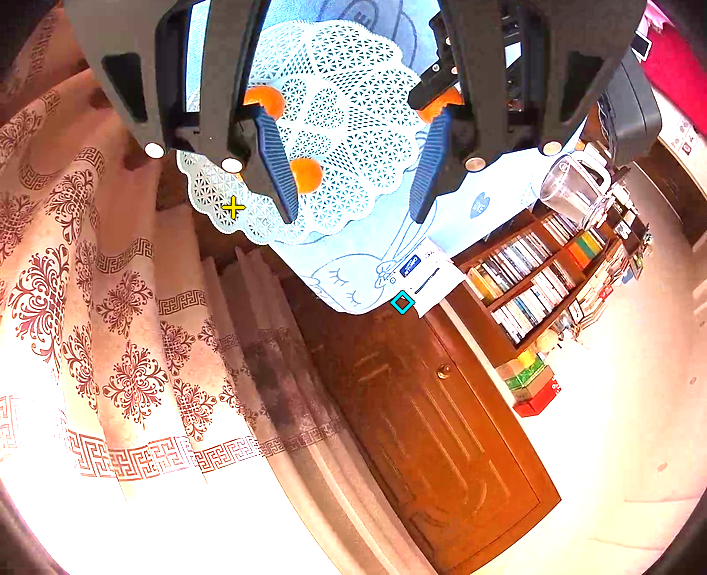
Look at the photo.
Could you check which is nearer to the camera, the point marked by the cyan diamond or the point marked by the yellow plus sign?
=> the point marked by the yellow plus sign
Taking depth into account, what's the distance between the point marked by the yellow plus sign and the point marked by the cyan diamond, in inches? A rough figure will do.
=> 54 inches
